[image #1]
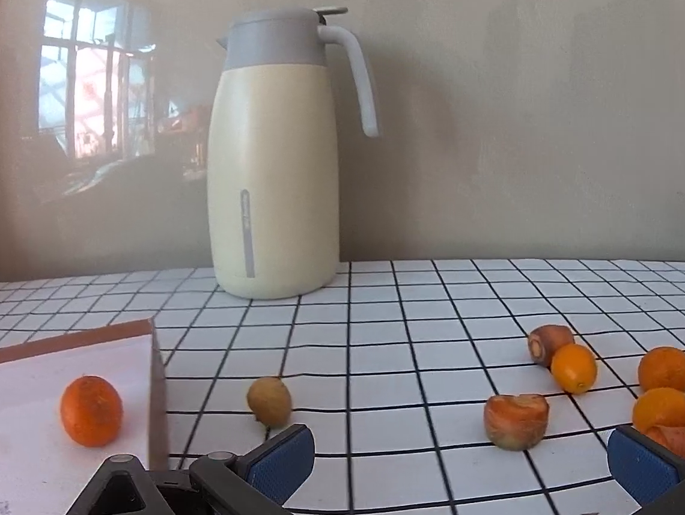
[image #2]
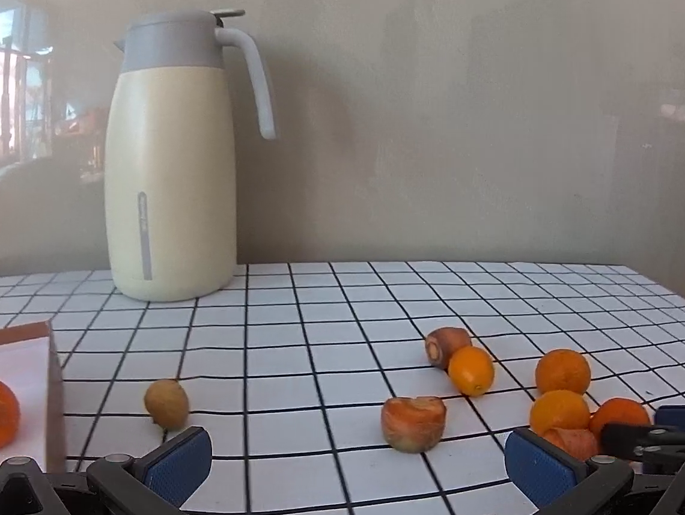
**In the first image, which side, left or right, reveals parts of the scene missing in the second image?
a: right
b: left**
b

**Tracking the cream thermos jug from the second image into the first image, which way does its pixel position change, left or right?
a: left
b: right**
b

